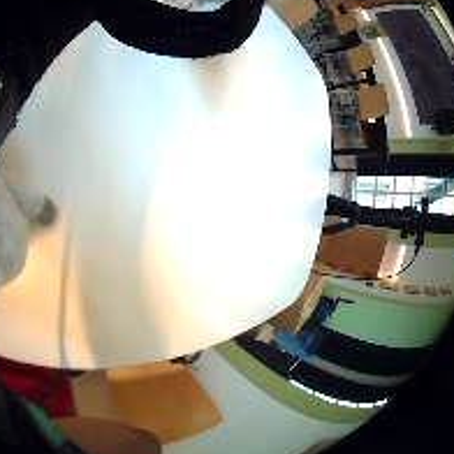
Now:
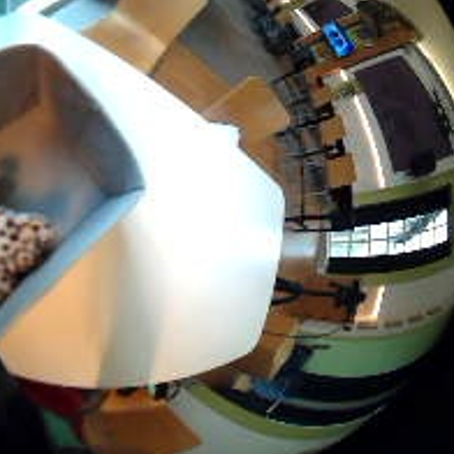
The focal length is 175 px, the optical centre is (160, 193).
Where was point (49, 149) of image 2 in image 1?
out of view
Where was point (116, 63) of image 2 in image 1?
out of view
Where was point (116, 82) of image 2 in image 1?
out of view
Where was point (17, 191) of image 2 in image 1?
out of view
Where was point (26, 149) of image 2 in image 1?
out of view
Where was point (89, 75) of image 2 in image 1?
out of view
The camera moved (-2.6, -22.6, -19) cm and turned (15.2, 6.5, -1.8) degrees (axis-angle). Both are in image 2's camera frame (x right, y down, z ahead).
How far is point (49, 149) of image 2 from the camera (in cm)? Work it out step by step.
Same point in image 1: out of view, so can't triangulate
Estimated depth ≈ 25.4 cm
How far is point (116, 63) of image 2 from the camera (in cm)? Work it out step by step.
Same point in image 1: out of view, so can't triangulate
Estimated depth ≈ 33.8 cm
